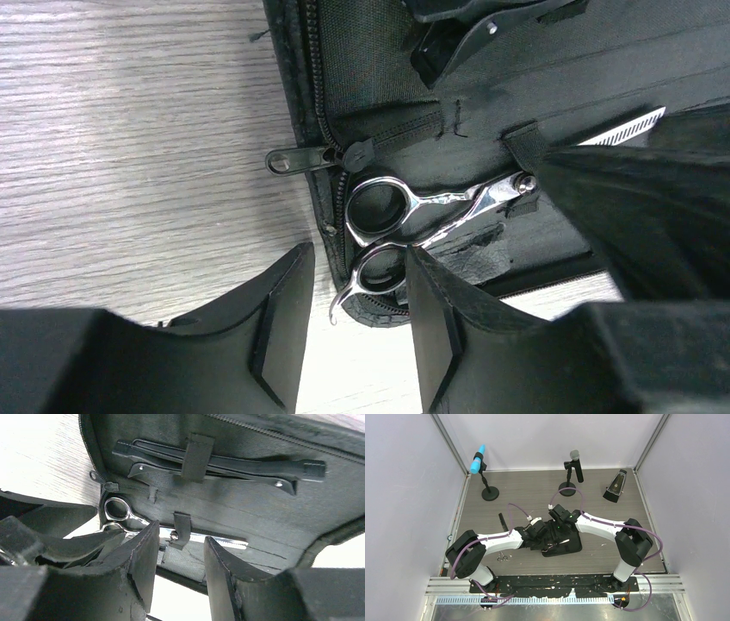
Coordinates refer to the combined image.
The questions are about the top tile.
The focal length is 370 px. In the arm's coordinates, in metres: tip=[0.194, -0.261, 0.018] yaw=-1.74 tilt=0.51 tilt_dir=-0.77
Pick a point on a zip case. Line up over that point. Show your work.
Zip case: pixel (379, 69)
Going straight down, the gripper lands at: (356, 253)
Offset right in the picture ~ 0.007 m
Offset up in the picture ~ 0.069 m
Picture right, in the arm's axes = (cos(yaw), sin(yaw)) = (cos(-1.74), sin(-1.74)) = (-0.168, -0.986)
Picture up, in the arm's axes = (-sin(yaw), cos(yaw)) = (0.986, -0.168)
Move = offset right * picture right + offset up * picture up = 0.007 * (-0.168, -0.986) + 0.069 * (0.986, -0.168) = (0.067, -0.018) m
Goal = tip + move = (0.194, -0.261) + (0.067, -0.018) = (0.261, -0.279) m
Distance to move = sqrt(0.067**2 + (-0.018)**2) = 0.069 m
Lined up before the move (within 0.02 m)? 0.069 >= 0.02, so no
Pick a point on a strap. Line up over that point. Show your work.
Strap: pixel (527, 147)
Going straight down, the gripper lands at: (356, 253)
Offset right in the picture ~ 0.068 m
Offset up in the picture ~ 0.039 m
Picture right, in the arm's axes = (cos(yaw), sin(yaw)) = (cos(-1.74), sin(-1.74)) = (-0.168, -0.986)
Picture up, in the arm's axes = (-sin(yaw), cos(yaw)) = (0.986, -0.168)
Move = offset right * picture right + offset up * picture up = 0.068 * (-0.168, -0.986) + 0.039 * (0.986, -0.168) = (0.027, -0.074) m
Goal = tip + move = (0.194, -0.261) + (0.027, -0.074) = (0.221, -0.335) m
Distance to move = sqrt(0.027**2 + (-0.074)**2) = 0.079 m
Lined up before the move (within 0.02 m)? 0.079 >= 0.02, so no
